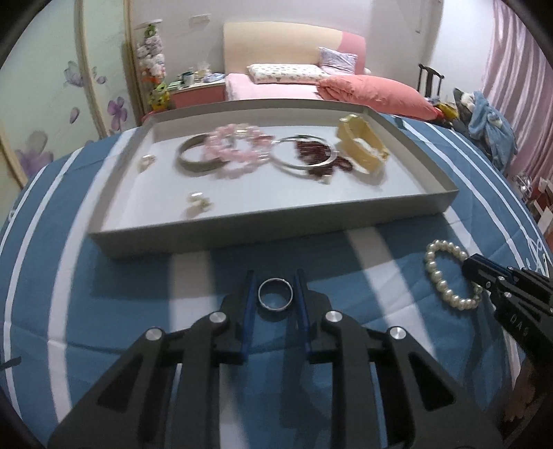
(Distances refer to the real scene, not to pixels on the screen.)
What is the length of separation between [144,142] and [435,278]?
33.0 cm

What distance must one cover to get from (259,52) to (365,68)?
1172 millimetres

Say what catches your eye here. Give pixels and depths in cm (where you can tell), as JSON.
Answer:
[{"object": "grey tray", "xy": [270, 225], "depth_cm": 13.0}, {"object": "silver ring", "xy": [275, 294]}, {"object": "pink bead bracelet", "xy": [235, 149]}]

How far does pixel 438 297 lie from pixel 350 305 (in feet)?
0.257

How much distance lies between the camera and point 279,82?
140.7 centimetres

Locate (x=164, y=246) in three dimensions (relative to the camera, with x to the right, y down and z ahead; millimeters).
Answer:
(-73, 14, 126)

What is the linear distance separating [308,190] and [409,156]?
6.11 inches

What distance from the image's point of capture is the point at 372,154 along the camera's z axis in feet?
0.622

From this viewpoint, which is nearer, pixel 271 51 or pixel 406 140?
pixel 406 140

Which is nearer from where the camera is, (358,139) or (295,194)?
(295,194)

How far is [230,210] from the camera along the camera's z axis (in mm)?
165

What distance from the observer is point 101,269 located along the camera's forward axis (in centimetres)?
12.2

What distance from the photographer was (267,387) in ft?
0.292

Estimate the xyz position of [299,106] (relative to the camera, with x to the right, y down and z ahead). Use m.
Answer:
(0.033, -0.168, 0.265)

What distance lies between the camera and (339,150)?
8.90 inches

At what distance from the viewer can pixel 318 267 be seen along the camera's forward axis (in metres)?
0.138

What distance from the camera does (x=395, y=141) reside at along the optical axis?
239 mm

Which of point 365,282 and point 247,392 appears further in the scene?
point 365,282
